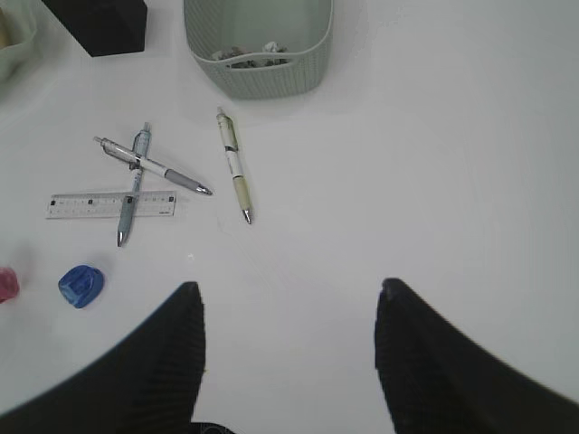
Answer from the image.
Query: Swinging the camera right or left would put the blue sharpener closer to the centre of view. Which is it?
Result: left
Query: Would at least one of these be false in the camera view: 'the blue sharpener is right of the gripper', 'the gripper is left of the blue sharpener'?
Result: yes
